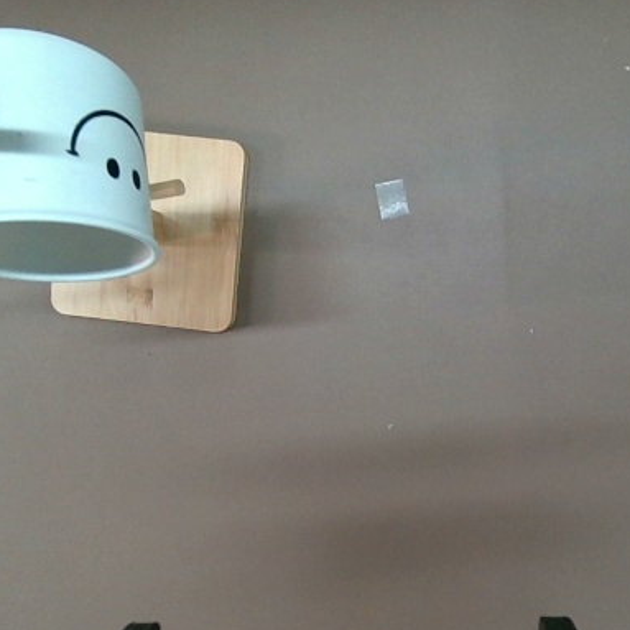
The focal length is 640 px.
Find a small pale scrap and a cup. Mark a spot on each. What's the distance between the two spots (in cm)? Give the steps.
Small pale scrap: at (392, 196), depth ~ 53.7 cm
Cup: at (37, 188), depth ~ 25.9 cm
Offset across the image ~ 16.6 cm
Depth offset = 53.7 - 25.9 = 27.8 cm
Total distance = sqrt(offset across the image**2 + depth offset**2) = sqrt(16.6**2 + 27.8**2) = 32.4 cm
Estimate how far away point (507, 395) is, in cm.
55.3
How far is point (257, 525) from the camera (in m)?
0.581
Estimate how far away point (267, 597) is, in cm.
59.0
